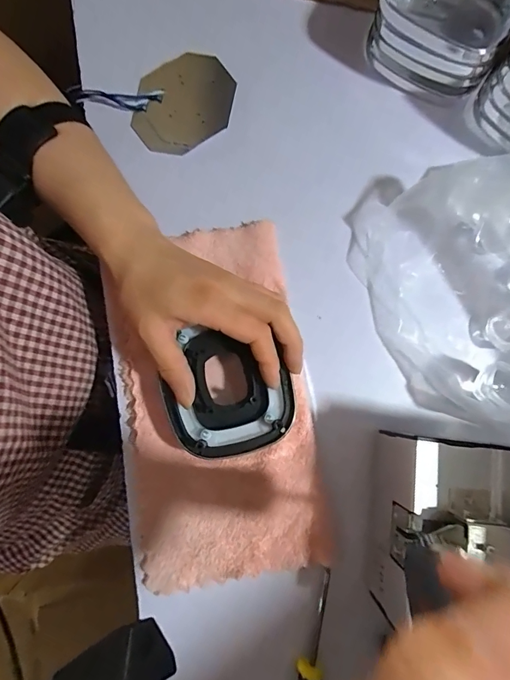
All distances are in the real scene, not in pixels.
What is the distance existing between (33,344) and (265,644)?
291 mm

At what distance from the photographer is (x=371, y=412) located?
342 millimetres

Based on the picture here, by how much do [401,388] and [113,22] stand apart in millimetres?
590

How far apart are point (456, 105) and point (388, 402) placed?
11.95 inches

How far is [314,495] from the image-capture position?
1.056 ft

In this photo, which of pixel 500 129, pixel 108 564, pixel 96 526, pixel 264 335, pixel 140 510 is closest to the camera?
pixel 264 335

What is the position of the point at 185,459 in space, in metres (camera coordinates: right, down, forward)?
(-0.057, 0.098, 0.327)

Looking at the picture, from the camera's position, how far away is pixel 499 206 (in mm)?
353

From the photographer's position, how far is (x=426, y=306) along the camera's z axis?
0.355 metres

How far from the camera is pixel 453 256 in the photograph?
0.370 m

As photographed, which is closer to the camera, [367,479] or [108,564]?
[367,479]

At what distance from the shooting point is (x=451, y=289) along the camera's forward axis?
36.2cm

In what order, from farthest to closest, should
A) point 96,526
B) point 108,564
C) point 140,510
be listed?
1. point 108,564
2. point 96,526
3. point 140,510

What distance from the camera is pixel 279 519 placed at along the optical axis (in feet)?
1.051

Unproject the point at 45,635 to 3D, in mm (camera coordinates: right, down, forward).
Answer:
(-285, 402, 541)

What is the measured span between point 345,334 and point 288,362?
0.248 ft

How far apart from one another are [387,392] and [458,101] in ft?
0.967

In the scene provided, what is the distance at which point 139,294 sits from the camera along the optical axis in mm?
288

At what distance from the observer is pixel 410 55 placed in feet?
1.157

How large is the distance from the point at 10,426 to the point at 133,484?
109 millimetres

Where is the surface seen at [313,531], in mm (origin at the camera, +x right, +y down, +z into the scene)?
(46, 152, 316)

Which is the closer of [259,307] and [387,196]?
[259,307]

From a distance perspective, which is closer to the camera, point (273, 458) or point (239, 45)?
point (273, 458)
